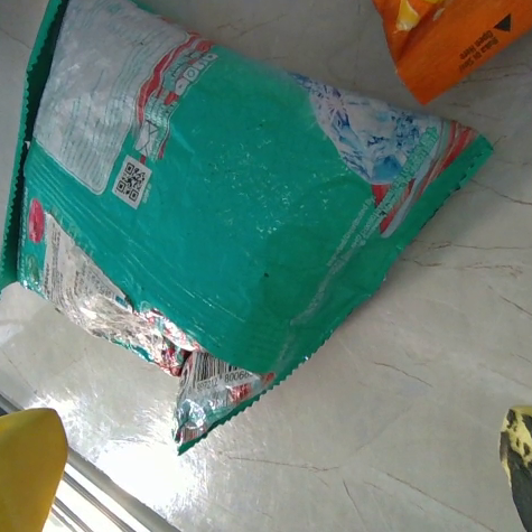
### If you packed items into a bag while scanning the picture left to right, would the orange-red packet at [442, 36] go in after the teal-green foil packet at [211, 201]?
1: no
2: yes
2

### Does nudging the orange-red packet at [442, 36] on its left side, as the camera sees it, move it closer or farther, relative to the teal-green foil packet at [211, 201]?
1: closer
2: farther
2

